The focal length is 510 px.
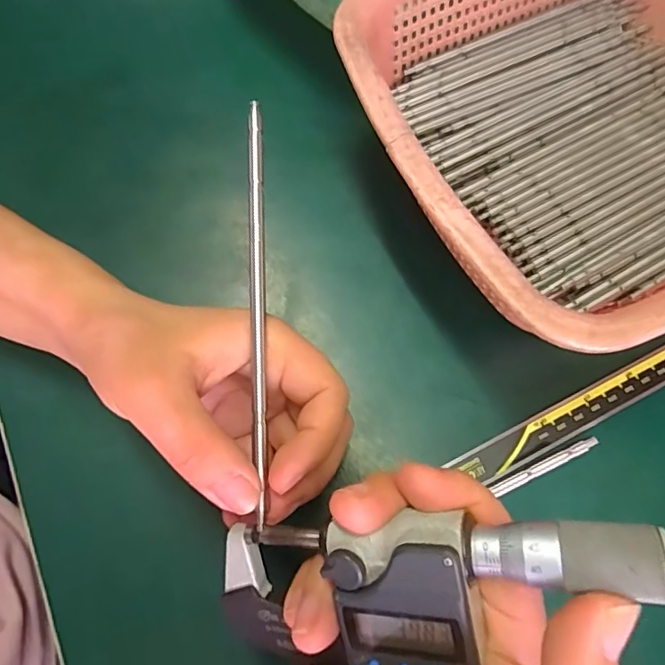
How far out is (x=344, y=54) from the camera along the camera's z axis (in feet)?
0.783

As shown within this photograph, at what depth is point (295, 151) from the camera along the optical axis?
0.310 meters

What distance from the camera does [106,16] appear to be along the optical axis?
0.348 meters

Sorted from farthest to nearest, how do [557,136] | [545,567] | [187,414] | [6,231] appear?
[557,136] → [6,231] → [187,414] → [545,567]

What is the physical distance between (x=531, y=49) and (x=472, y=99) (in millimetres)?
53

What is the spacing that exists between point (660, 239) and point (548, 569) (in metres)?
0.197

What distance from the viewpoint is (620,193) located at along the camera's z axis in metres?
0.273

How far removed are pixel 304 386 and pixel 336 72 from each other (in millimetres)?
219

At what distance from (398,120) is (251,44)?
0.173 m

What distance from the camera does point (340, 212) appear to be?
299mm

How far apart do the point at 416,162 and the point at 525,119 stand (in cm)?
12.1

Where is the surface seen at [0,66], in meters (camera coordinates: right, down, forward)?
(-0.220, -0.177, 0.329)

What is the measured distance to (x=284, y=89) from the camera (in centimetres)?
32.2

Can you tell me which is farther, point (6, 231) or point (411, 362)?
point (411, 362)

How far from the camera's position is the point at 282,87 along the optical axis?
323mm

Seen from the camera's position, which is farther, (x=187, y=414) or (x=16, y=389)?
(x=16, y=389)

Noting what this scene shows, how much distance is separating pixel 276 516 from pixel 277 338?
0.210 ft

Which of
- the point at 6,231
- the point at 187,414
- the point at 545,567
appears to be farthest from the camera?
the point at 6,231

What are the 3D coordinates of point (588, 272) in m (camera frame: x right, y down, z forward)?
(0.130, -0.031, 0.258)

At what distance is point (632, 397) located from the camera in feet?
0.829

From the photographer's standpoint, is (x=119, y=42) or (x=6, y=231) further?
(x=119, y=42)

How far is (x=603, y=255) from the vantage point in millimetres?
260

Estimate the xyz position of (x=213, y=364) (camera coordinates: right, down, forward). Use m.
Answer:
(-0.045, 0.011, 0.195)
